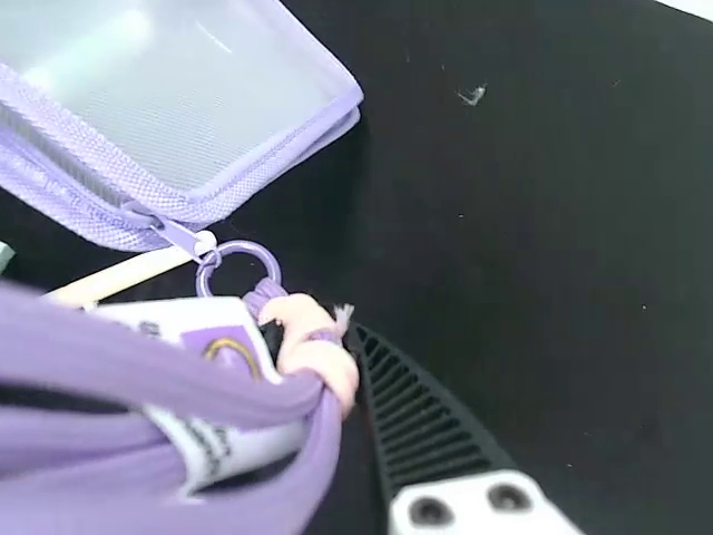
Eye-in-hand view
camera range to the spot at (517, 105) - 35.2 centimetres.
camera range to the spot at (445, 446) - 9.1 centimetres.
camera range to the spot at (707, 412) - 34.0 centimetres.
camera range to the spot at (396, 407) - 10.1 centimetres.
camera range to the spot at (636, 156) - 37.5 centimetres.
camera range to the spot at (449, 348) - 29.3 centimetres.
